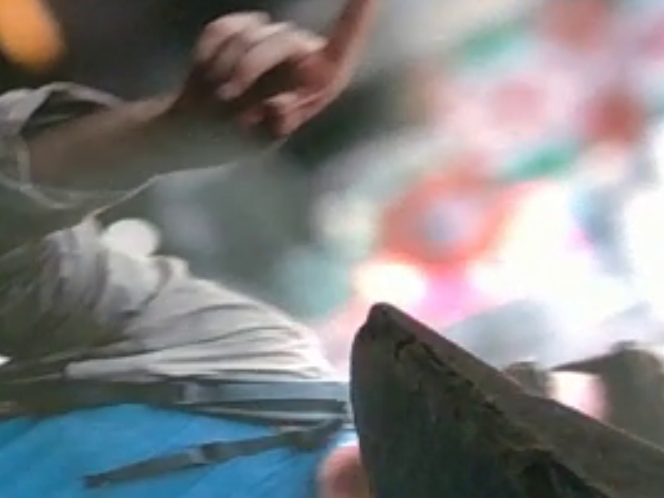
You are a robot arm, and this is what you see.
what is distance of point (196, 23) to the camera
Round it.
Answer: roughly 14 cm
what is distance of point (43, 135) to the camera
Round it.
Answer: roughly 14 cm
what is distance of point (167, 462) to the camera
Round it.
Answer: roughly 19 cm
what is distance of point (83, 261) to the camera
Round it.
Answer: roughly 16 cm
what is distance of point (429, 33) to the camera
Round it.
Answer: roughly 14 cm
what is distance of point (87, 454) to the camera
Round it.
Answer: roughly 19 cm
